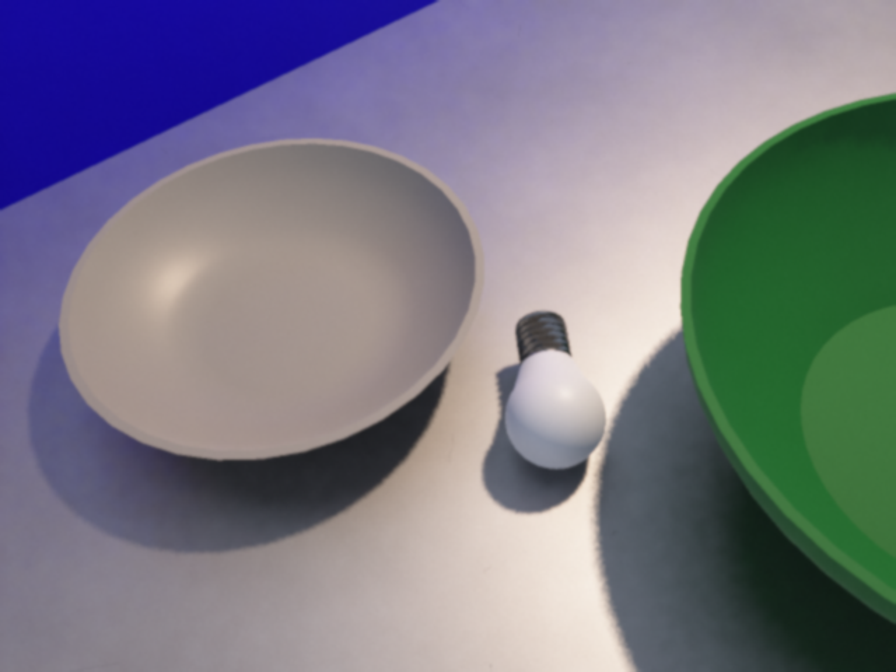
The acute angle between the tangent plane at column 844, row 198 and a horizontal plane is 52 degrees.
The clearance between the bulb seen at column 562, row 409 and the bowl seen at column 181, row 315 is 1.5 cm.
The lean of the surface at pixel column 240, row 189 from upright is 42 degrees.
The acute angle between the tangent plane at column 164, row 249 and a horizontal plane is 42 degrees.
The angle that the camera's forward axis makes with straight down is 39 degrees.
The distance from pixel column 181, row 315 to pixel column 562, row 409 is 14.5 cm.
